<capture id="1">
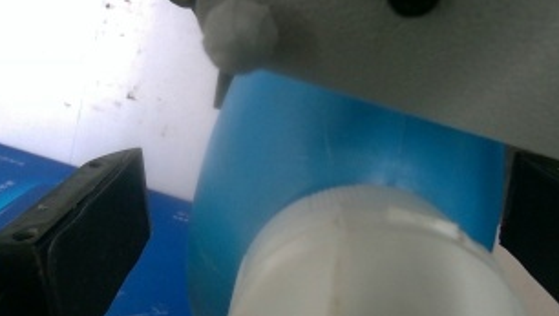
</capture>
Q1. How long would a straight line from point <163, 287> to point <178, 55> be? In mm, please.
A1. Roughly 187 mm.

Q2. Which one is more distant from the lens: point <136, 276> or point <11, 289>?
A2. Point <136, 276> is further away.

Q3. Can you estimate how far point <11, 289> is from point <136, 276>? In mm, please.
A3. ~204 mm

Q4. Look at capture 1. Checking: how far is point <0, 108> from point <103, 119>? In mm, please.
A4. About 93 mm.

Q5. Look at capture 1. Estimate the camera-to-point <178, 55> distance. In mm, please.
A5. About 333 mm.

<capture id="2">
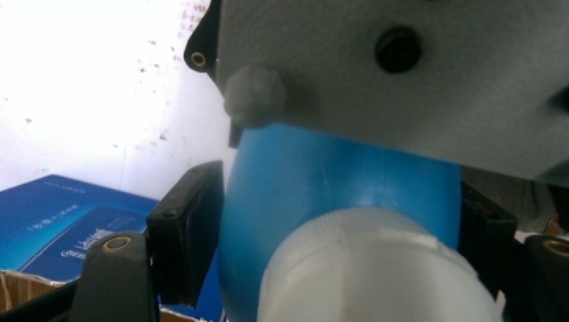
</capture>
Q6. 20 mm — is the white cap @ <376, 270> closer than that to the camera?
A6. No

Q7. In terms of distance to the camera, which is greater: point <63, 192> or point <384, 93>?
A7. Point <63, 192> is more distant.

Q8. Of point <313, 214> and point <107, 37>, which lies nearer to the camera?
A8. Point <313, 214>, I think.

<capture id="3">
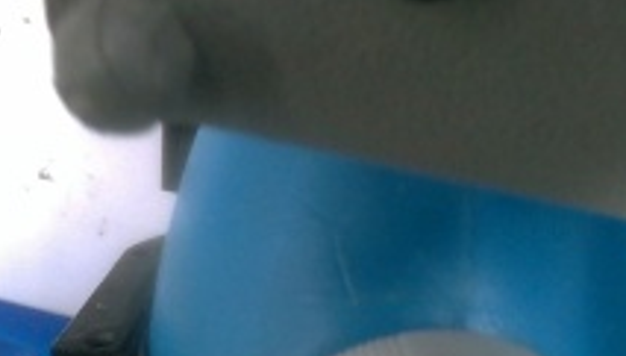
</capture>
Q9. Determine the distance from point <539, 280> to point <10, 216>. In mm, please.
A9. That's roughly 340 mm.

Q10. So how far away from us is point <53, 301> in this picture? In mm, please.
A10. Somewhere near 360 mm.

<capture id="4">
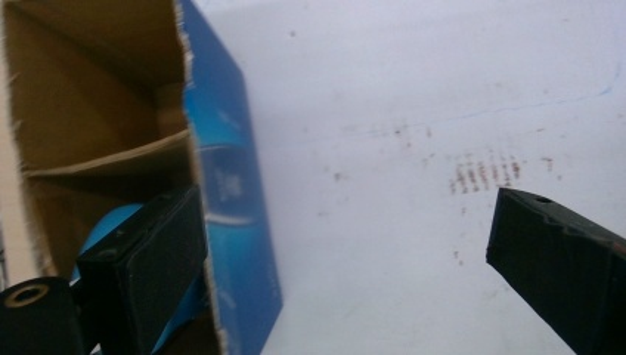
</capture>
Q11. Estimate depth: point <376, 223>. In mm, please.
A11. It's roughly 328 mm from the lens.

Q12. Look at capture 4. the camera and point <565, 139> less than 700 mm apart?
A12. Yes

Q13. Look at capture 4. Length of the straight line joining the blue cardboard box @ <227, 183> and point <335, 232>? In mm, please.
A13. Around 149 mm, point to point.

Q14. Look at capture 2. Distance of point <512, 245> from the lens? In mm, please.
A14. Looks like 73 mm.

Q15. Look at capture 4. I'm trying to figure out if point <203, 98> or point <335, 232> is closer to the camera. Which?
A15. That's point <203, 98>.

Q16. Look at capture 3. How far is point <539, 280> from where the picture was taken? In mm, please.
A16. It's roughly 71 mm from the lens.

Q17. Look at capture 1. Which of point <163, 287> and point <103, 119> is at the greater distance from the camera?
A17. It would be point <103, 119>.

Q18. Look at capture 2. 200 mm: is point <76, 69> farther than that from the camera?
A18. Yes

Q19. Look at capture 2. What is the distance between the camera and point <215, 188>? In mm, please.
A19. 93 mm.

